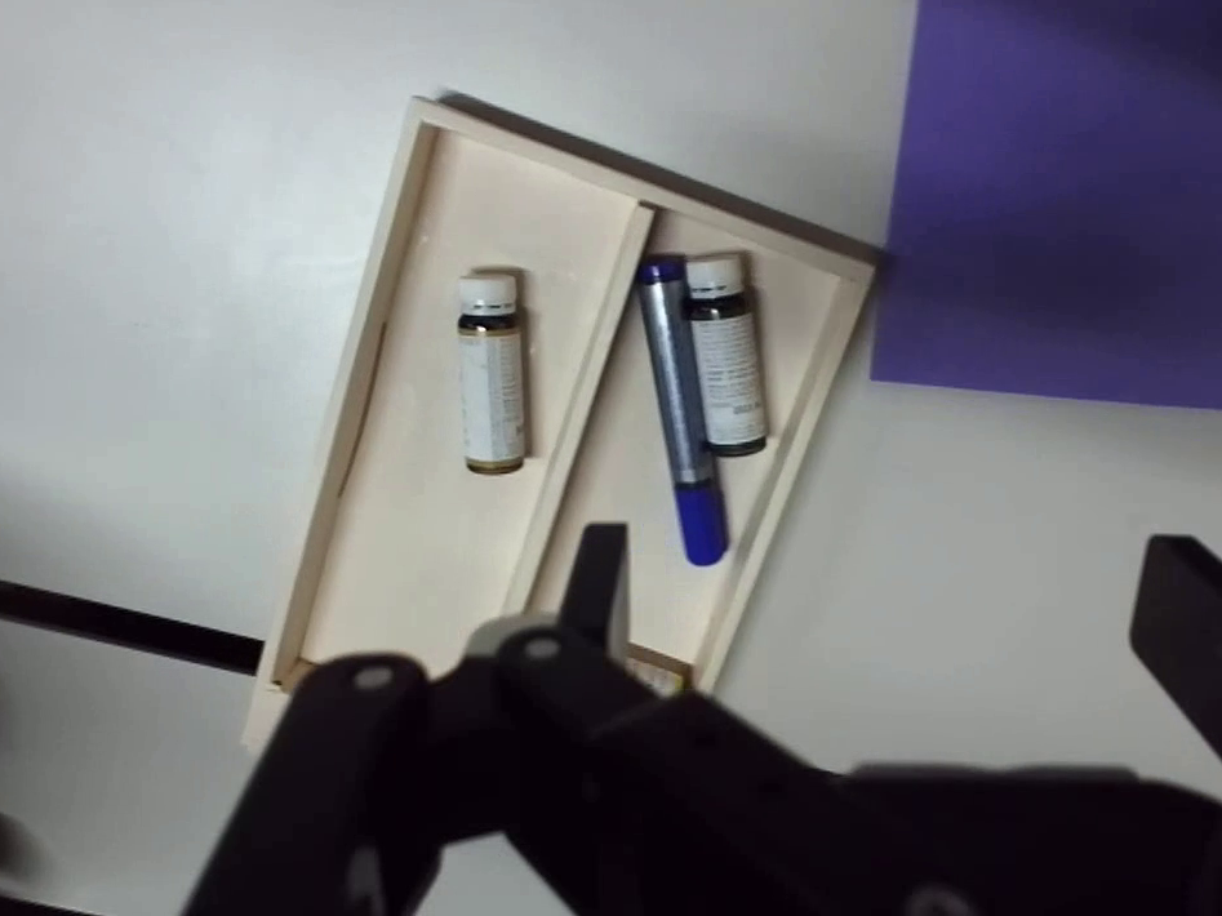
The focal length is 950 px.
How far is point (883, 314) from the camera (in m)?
0.39
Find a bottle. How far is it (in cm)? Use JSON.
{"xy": [728, 360], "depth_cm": 37.1}
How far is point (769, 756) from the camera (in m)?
0.09
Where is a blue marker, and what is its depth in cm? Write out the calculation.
Pixel: (680, 388)
Endpoints: (658, 255), (708, 565)
Size in the image = sqrt((708 - 658)^2 + (565 - 255)^2) = 314 px
Actual size: about 13.1 cm
Distance from the camera = focal length * actual size / size in the image = 950 * 13.1 / 314 = 39.6 cm
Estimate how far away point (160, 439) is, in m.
0.40
